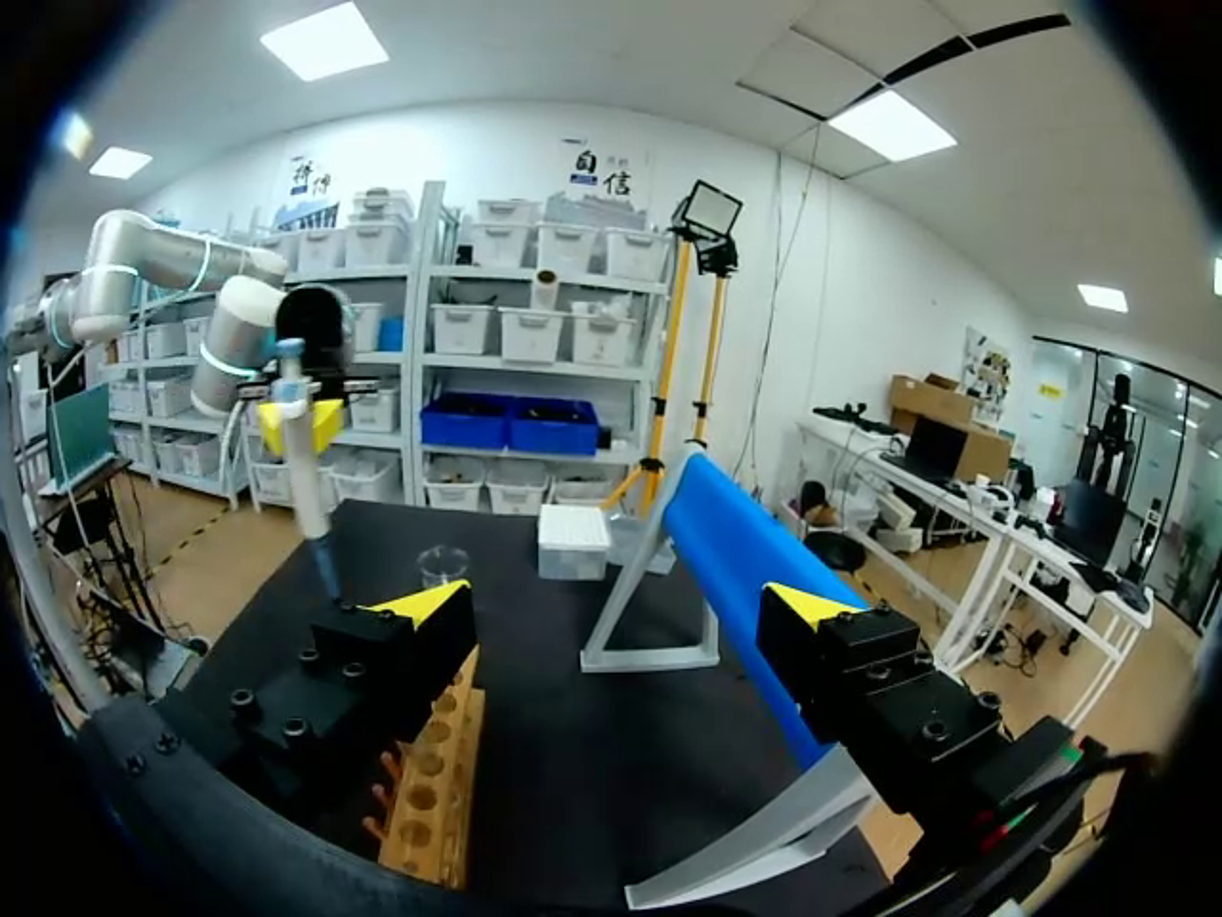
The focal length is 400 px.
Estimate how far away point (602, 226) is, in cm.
210.5
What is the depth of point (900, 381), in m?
2.529
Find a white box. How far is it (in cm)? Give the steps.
Position in the image: (575, 543)
Endpoints: (539, 542), (610, 542)
Apparent span = 610 - 539 = 71 px
Actual span: about 10.2 cm
Depth = focal length * actual span / apparent span = 400 * 10.2 / 71 = 57.5 cm
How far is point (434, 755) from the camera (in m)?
0.196
